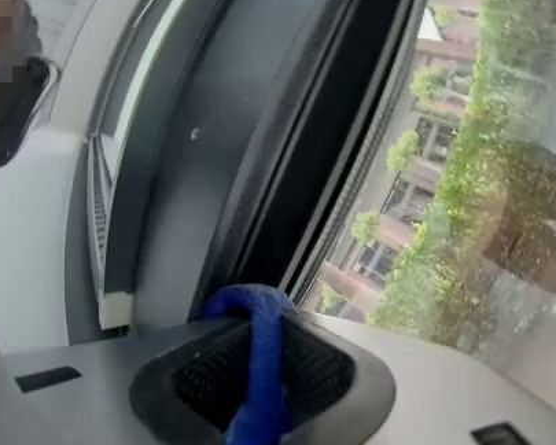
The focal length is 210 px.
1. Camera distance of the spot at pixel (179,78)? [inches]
3.5
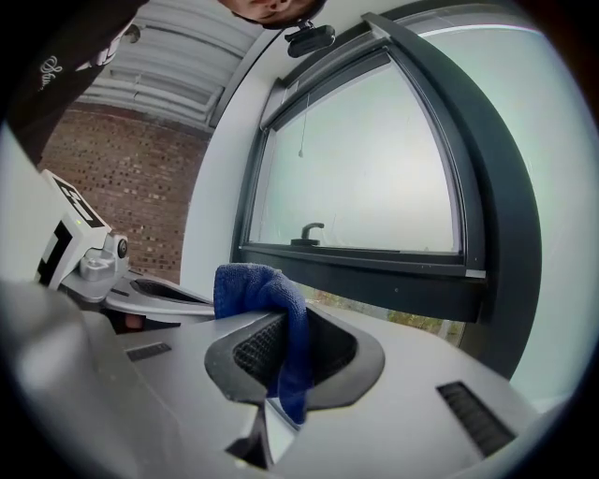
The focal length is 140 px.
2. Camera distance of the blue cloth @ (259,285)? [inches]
3.9
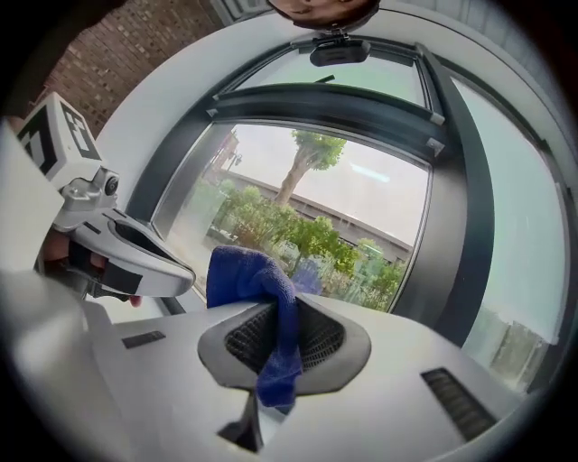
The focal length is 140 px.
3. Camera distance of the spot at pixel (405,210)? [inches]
9.3
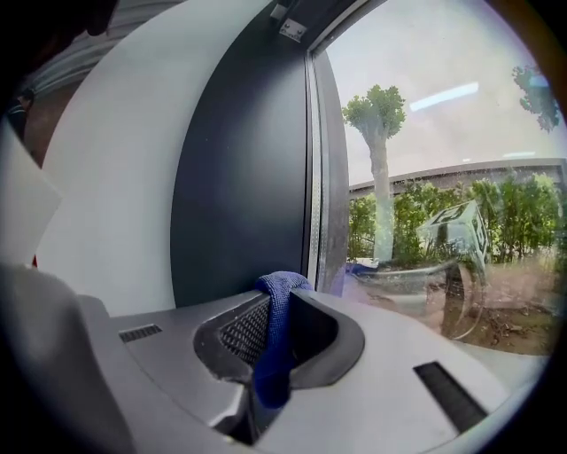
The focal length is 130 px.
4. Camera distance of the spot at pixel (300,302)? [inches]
3.3
